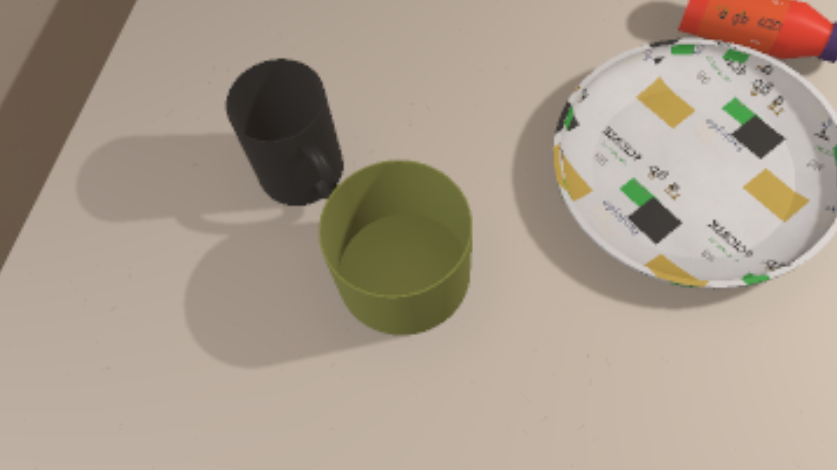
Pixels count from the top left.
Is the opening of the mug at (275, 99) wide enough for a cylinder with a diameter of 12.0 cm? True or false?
false
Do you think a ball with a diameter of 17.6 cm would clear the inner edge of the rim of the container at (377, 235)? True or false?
false
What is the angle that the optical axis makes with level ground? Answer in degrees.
63
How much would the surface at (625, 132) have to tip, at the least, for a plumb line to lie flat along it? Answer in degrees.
90
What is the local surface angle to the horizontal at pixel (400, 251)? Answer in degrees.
0
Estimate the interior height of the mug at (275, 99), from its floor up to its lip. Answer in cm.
9.2
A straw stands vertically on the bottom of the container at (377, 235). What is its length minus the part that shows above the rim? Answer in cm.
7.7
